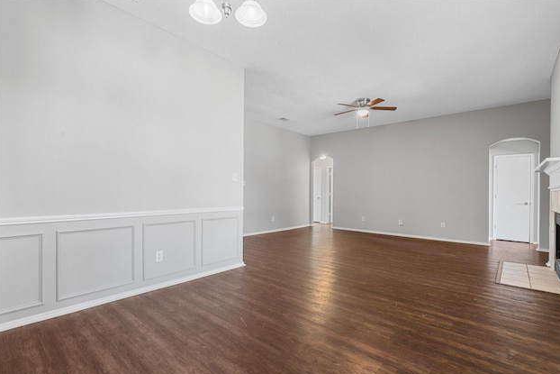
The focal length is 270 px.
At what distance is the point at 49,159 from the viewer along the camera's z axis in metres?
2.29

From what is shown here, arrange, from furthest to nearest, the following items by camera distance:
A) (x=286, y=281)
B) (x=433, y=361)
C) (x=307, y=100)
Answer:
(x=307, y=100) → (x=286, y=281) → (x=433, y=361)

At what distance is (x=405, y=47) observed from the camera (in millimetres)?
3169

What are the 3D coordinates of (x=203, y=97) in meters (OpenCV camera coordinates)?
(-0.98, -1.14, 3.40)

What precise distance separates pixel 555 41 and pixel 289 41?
3.07m

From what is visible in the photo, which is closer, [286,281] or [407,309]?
[407,309]

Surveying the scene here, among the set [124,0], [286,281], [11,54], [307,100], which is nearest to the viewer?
[11,54]

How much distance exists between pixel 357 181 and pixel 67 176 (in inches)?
258

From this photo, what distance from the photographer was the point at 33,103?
221 centimetres

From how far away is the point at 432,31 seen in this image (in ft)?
9.35

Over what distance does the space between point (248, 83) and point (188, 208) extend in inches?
92.4

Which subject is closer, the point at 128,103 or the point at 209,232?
the point at 128,103

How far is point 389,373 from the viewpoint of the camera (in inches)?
62.9

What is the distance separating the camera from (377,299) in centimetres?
271

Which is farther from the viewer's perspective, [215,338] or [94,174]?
[94,174]

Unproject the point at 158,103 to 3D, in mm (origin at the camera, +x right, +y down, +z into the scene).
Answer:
(-1359, -935, 2978)

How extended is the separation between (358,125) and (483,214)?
346cm

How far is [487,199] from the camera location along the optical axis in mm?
5507

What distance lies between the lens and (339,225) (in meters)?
7.83

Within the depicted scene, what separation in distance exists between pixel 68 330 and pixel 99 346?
1.46 ft

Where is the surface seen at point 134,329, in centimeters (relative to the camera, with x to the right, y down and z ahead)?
(-116, 114, 212)

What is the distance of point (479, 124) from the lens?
5.60 meters

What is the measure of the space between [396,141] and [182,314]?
20.7 feet
